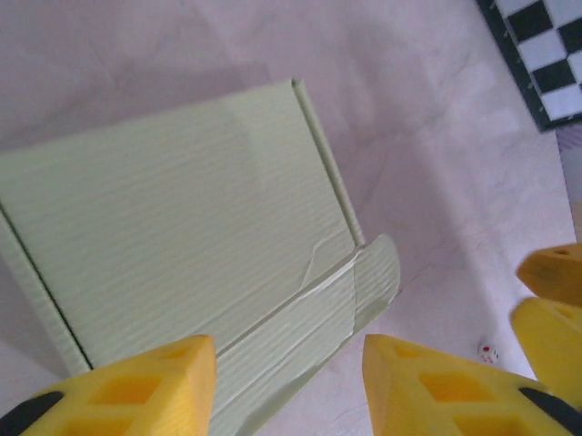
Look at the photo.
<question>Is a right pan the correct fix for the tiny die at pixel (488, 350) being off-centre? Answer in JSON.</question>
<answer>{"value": "yes"}</answer>
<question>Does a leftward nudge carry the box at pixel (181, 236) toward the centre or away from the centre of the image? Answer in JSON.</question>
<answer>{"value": "away from the centre"}</answer>
